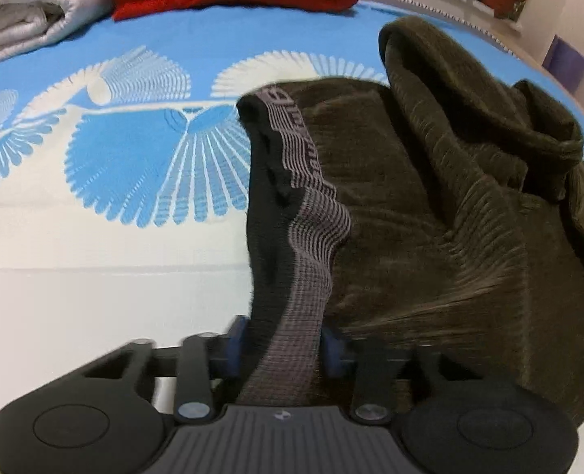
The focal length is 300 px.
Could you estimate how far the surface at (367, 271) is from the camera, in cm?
About 17.3 cm.
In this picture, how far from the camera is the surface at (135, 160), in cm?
About 23.3 cm.
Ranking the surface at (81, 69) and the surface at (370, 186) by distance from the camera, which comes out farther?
The surface at (81, 69).
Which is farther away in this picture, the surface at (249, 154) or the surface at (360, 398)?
The surface at (249, 154).
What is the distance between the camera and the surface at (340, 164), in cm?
About 23.6 cm.
